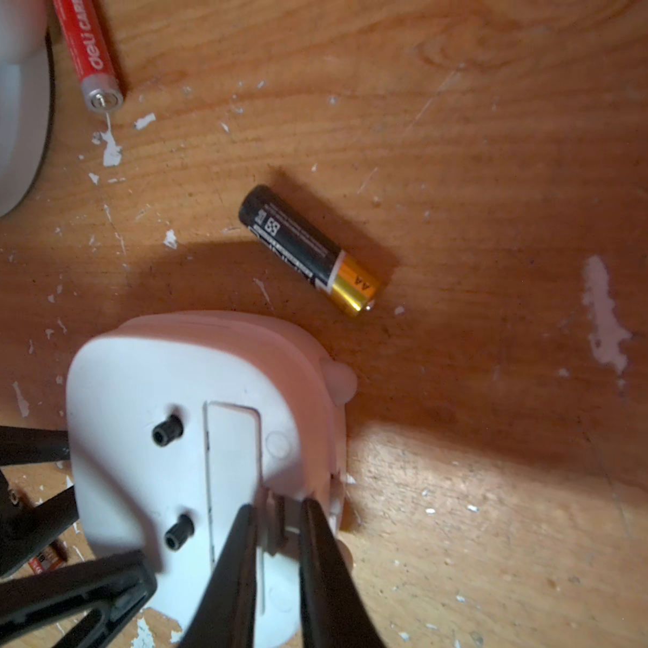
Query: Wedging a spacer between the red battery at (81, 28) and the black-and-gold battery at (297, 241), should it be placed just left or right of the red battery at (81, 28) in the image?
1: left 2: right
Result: 2
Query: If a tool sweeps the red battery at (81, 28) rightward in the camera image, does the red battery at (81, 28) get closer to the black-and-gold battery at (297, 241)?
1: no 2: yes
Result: 2
